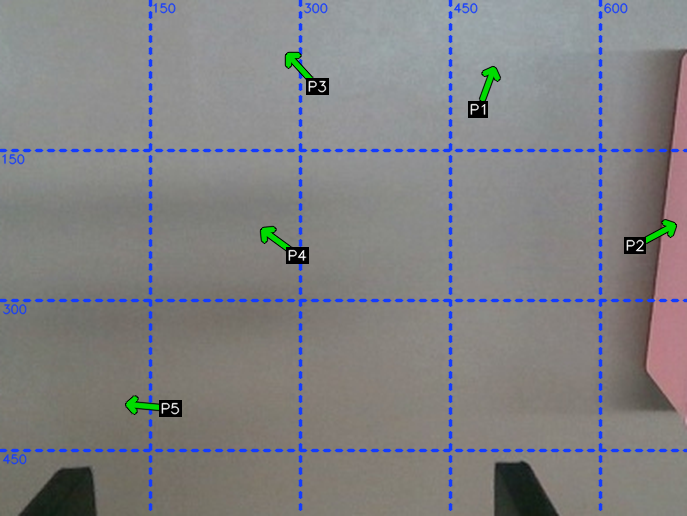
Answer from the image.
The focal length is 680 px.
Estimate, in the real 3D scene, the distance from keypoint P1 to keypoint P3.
178 millimeters
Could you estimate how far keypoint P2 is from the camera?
587 millimeters
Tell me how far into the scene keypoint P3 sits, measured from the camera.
580 millimeters
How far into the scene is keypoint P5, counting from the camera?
661 millimeters
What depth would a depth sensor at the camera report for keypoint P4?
618 millimeters
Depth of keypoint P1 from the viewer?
580 millimeters
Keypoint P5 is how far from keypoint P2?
529 millimeters
